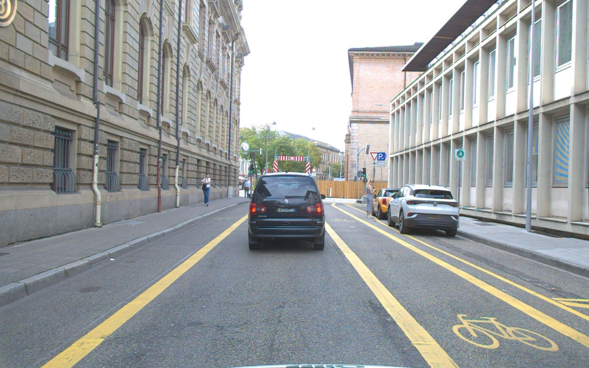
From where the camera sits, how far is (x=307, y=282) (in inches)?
296

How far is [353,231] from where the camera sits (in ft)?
52.2

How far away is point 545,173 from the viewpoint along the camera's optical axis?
17030 millimetres

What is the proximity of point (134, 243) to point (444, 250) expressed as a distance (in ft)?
24.9

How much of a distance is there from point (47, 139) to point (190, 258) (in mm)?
4547

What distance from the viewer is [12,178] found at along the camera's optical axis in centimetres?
1005

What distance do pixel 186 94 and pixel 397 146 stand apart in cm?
2048

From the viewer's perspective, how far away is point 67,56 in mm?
13592

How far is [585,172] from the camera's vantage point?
1505cm

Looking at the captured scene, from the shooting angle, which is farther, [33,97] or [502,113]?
[502,113]

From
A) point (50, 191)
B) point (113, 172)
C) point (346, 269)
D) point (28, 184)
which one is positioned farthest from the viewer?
point (113, 172)

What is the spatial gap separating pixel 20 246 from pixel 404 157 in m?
31.8

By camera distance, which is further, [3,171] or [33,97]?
[33,97]

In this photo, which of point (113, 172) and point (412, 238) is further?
point (113, 172)

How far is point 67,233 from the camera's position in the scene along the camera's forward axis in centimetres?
1256

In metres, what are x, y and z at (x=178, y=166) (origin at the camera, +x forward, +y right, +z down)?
(25.15, -6.12, -0.71)

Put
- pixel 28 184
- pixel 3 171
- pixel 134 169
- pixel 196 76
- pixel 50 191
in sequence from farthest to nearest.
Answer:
pixel 196 76
pixel 134 169
pixel 50 191
pixel 28 184
pixel 3 171

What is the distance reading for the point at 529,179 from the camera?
17278mm

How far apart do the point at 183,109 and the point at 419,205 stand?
1696 cm

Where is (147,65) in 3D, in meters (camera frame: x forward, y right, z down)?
(20.63, -6.31, -4.58)

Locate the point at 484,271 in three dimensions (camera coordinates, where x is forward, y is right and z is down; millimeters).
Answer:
(9271, 3471, 1622)

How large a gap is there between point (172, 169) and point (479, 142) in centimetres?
1467

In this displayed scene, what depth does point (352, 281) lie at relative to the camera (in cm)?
776
